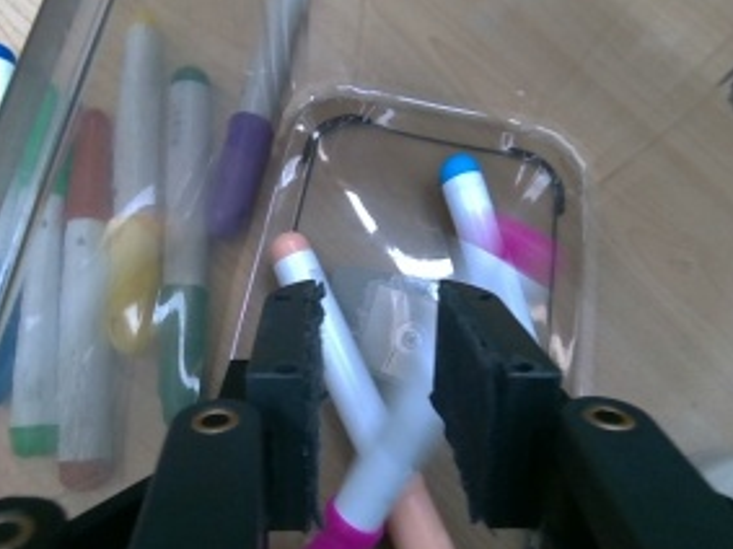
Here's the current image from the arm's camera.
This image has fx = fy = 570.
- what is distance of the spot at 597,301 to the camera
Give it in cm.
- ~22.0 cm
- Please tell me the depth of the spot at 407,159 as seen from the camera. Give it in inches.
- ~9.0 in
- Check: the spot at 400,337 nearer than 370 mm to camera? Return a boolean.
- true
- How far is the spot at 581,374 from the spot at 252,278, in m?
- ~0.125 m
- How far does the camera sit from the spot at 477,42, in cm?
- ~24.8 cm
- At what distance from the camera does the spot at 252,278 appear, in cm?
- ~20.3 cm
